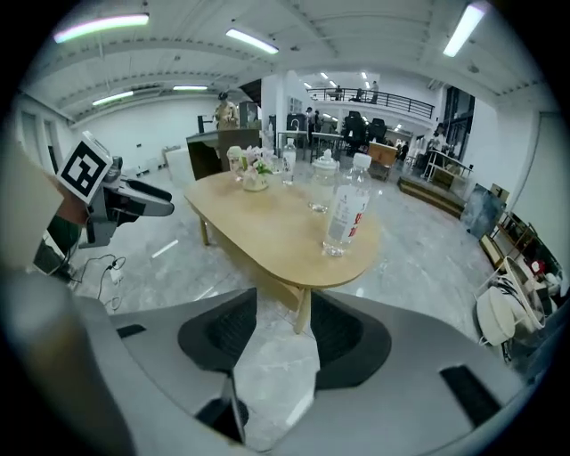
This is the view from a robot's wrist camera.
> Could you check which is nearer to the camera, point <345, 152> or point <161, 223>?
Point <161, 223>
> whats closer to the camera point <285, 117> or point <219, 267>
Point <219, 267>
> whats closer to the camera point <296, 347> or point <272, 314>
Point <296, 347>
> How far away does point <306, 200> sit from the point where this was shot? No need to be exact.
0.55 metres
